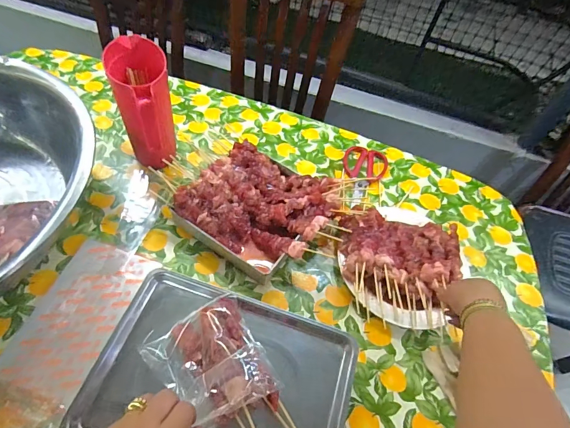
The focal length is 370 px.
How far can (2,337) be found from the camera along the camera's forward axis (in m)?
0.566

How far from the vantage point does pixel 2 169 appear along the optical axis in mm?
729

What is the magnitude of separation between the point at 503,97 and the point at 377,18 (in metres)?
0.482

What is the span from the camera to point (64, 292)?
613mm

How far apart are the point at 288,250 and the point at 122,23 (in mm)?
1140

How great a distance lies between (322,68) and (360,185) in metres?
0.551

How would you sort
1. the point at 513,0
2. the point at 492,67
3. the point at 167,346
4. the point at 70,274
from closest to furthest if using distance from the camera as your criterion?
the point at 167,346 → the point at 70,274 → the point at 513,0 → the point at 492,67

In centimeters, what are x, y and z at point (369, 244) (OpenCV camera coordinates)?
(14.6, 5.4, 65.0)

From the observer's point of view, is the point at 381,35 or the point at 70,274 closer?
the point at 70,274

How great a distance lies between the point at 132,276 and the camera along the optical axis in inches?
25.42

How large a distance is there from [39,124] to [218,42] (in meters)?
0.906

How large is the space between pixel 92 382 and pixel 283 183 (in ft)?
1.573

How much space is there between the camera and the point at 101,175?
0.770 metres

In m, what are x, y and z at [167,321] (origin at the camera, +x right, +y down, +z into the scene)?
(-0.164, 0.149, 0.506)

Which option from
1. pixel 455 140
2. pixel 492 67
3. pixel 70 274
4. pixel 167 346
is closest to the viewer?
pixel 167 346

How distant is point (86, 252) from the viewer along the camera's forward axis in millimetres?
653

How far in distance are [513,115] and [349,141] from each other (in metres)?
0.675

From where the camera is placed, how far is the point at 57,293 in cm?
61.0

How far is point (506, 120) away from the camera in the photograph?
123.8 centimetres

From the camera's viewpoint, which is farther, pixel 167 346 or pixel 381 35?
pixel 381 35

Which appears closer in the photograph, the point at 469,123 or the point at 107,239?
the point at 107,239

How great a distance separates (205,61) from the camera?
1.450m

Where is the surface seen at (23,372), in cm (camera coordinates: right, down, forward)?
(-39.1, 23.6, 53.4)
